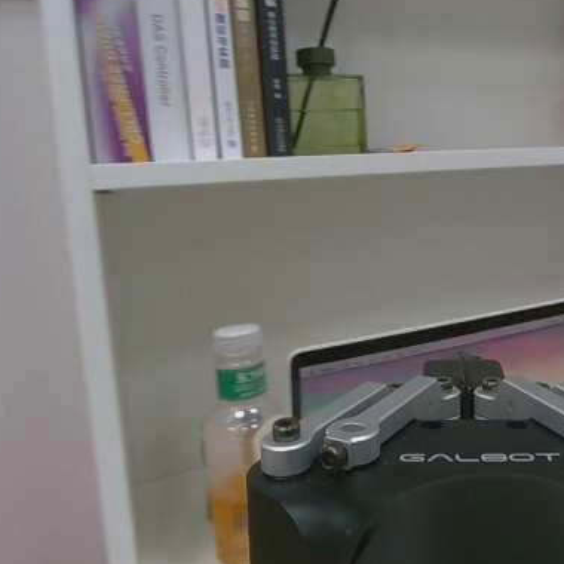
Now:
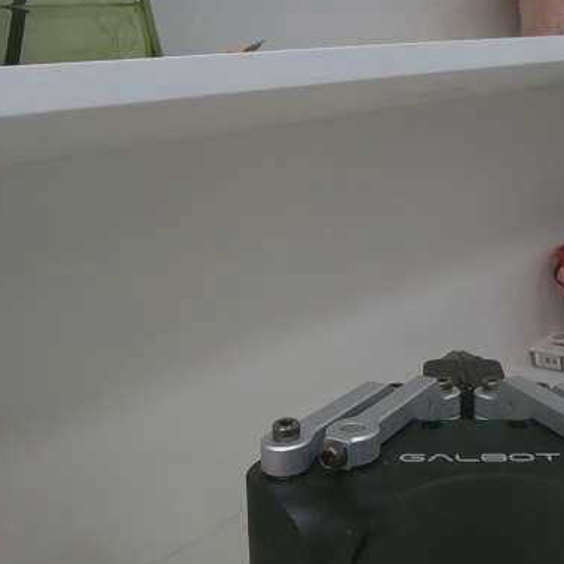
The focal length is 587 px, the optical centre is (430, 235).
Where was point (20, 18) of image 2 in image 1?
[302, 116]
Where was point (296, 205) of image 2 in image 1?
[426, 229]
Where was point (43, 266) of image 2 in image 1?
[276, 245]
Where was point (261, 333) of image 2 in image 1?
[391, 310]
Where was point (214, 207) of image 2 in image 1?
[375, 223]
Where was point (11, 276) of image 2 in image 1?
[260, 248]
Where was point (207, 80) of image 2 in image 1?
[393, 166]
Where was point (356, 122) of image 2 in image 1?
[476, 178]
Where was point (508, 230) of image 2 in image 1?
out of view
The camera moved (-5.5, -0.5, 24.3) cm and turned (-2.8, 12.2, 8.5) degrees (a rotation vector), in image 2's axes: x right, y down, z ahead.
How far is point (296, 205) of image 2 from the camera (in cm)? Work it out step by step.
Match in image 1: (426, 229)
Lens distortion: small
With the camera's turn undone = (426, 229) rotated by (2.8, -12.2, -8.5) degrees = (296, 210)
Shift in y = 210 - 205 = 5 px, too small to triangulate
Estimated depth ≈ 54.8 cm
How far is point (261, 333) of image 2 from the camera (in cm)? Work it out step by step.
Match in image 1: (391, 310)
Lens distortion: small
With the camera's turn undone = (391, 310) rotated by (2.8, -12.2, -8.5) degrees = (273, 298)
Shift in y = 298 - 333 = -35 px
Pixels from centre = 298 - 235 = 63 px
Depth = (focal length * move down - pixels from centre * move ahead) / shift = (587 * (-0.5) - 63 * 24.3) / (-35) = (-293.5 - 1530.9) / (-35) = -1824.4 / (-35) = 52.1 cm
